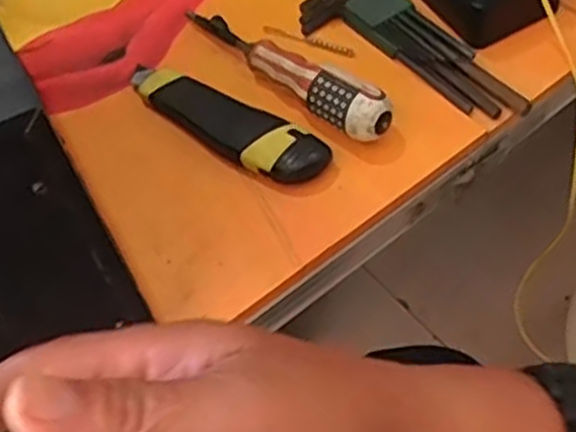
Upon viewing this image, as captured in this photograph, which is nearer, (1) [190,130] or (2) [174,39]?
(1) [190,130]

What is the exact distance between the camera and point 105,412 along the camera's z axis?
0.694 ft

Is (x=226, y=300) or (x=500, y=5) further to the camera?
(x=500, y=5)

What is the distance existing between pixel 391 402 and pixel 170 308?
222 millimetres

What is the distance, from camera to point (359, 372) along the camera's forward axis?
0.24 meters

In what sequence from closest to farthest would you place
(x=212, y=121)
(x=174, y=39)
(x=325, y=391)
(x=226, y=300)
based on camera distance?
(x=325, y=391) < (x=226, y=300) < (x=212, y=121) < (x=174, y=39)

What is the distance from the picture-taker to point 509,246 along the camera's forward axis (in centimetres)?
98.0

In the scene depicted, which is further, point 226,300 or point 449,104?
point 449,104

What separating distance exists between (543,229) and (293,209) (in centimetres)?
58.1

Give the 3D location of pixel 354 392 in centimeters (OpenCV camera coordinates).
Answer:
(2.0, 5.4, 23.8)

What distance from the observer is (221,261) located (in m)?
0.46

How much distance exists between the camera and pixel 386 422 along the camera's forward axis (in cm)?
24.0

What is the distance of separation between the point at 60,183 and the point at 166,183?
0.10 meters

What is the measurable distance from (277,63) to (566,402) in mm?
315

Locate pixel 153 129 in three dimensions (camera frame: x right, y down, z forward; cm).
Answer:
(-8.8, -5.7, 52.9)

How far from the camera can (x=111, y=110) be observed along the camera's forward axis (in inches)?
21.33

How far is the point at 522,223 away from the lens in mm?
964

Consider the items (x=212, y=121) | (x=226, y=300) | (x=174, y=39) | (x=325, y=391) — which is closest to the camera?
(x=325, y=391)

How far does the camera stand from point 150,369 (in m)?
0.24

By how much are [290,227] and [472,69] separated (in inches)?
6.54

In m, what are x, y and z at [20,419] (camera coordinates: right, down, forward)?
(-0.069, 0.053, 0.208)

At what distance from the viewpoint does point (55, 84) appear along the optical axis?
0.56m
